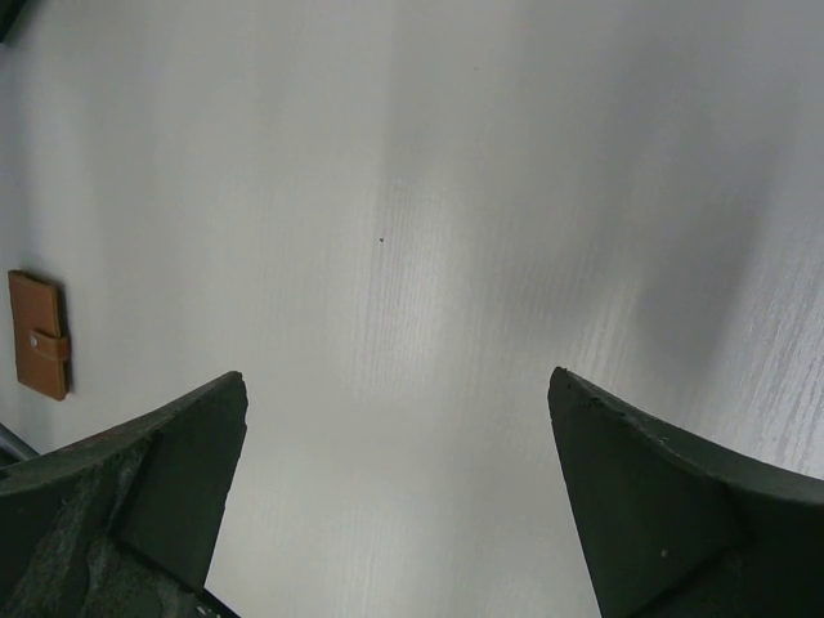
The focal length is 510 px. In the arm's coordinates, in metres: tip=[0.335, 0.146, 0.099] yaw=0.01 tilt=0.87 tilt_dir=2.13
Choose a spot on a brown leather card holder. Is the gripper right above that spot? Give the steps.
Brown leather card holder: at (41, 341)
Spot straight below the gripper: (504, 334)
Gap right in the picture ≈ -0.414 m
Gap up in the picture ≈ -0.052 m
Picture right, in the arm's axes = (cos(yaw), sin(yaw)) = (cos(0.01), sin(0.01)) = (1.000, 0.010)
Picture up, in the arm's axes = (-sin(yaw), cos(yaw)) = (-0.010, 1.000)
Move = gap right · picture right + gap up · picture up = -0.414 · (1.000, 0.010) + (-0.052) · (-0.010, 1.000) = (-0.413, -0.056) m
New position = tip + move = (0.335, 0.146) + (-0.413, -0.056) = (-0.078, 0.090) m
Length of the move = √((-0.413)² + (-0.056)²) = 0.417 m
Lined up (within 0.02 m)? 0.417 ≥ 0.02, so no
